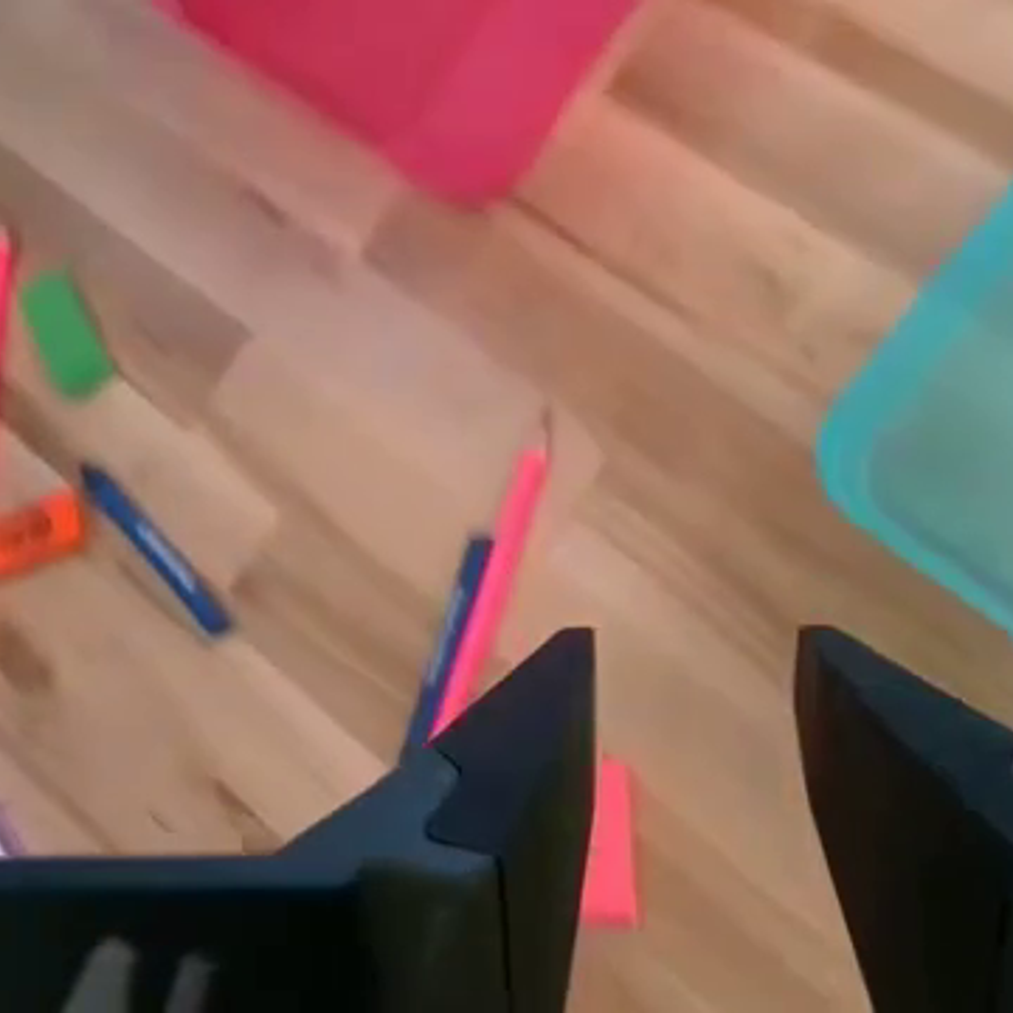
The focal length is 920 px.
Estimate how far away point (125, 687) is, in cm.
33.4
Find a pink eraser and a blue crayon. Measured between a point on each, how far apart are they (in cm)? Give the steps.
Pink eraser: pixel (612, 884), depth: about 28.5 cm
Blue crayon: pixel (111, 502), depth: about 34.0 cm
Gap in the image plane: about 22.2 cm
Depth gap = 34.0 - 28.5 = 5.5 cm
Distance = sqrt(gap in the image plane^2 + depth gap^2) = sqrt(22.2^2 + 5.5^2) = 22.9 cm
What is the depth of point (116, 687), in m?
0.34
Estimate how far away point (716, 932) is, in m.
0.28
